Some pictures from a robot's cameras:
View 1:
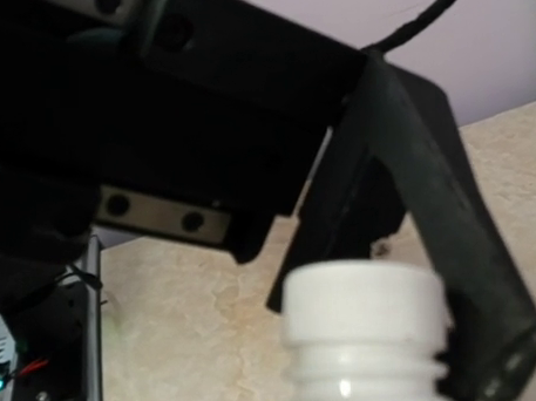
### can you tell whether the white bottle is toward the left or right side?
right

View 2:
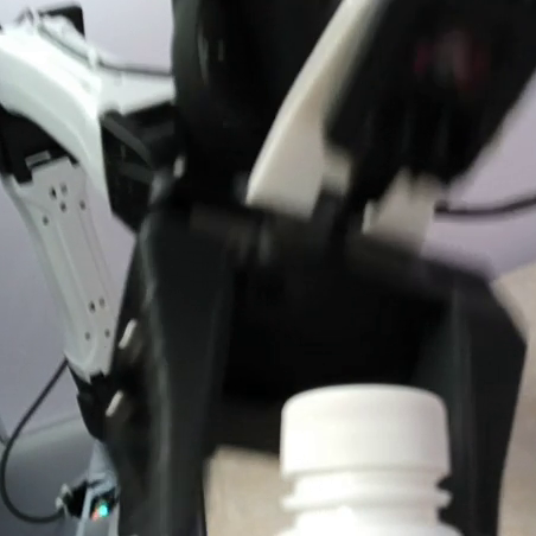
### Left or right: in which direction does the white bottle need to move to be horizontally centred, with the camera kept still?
left

